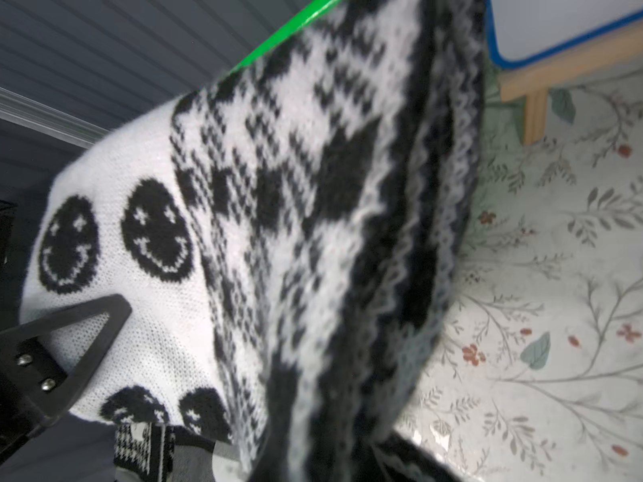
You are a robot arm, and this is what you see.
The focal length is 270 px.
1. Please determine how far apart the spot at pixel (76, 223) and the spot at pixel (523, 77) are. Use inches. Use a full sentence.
The spot at pixel (523, 77) lies at a distance from the spot at pixel (76, 223) of about 14.0 in.
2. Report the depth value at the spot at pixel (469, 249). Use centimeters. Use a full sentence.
The range from the camera to the spot at pixel (469, 249) is 28.2 cm.
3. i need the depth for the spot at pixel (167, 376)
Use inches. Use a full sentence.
The spot at pixel (167, 376) has a depth from the camera of 8.4 in.
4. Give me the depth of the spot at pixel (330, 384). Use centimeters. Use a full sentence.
The camera is separated from the spot at pixel (330, 384) by 5.5 cm.
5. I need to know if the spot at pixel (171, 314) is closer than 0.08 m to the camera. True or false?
false
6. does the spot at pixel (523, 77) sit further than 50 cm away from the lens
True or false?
false
